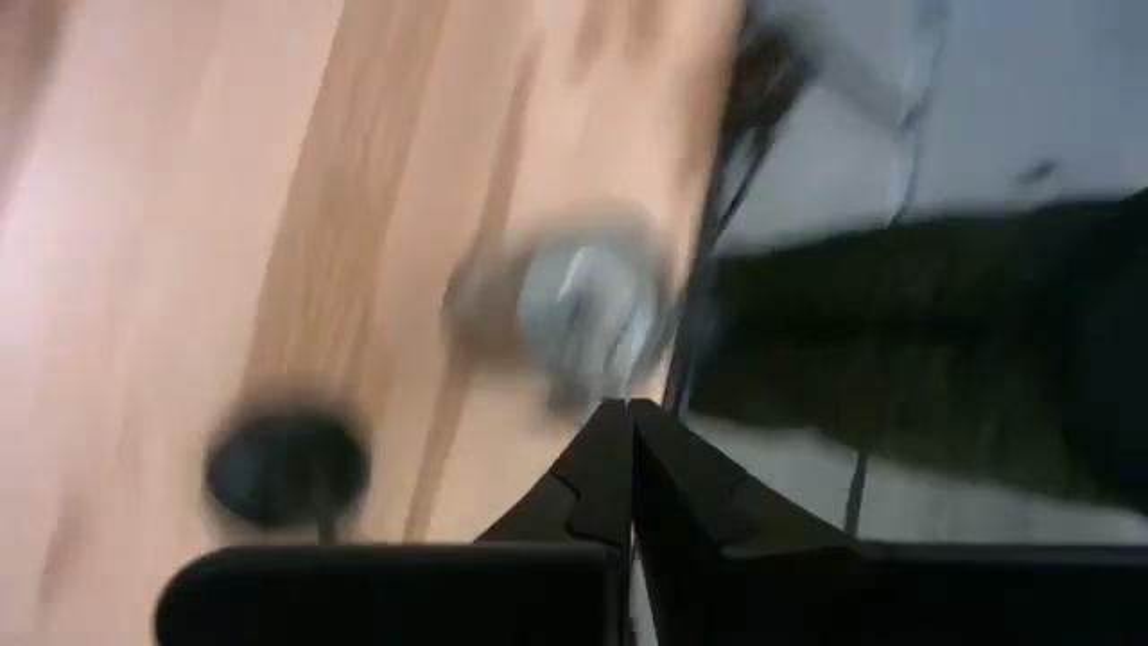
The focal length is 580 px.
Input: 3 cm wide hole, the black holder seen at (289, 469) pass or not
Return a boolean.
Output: false
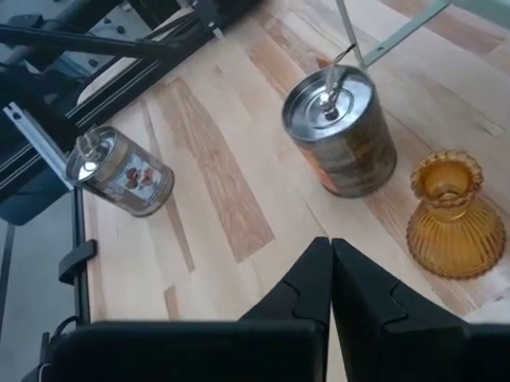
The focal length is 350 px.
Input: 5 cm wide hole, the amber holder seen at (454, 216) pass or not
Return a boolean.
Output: false
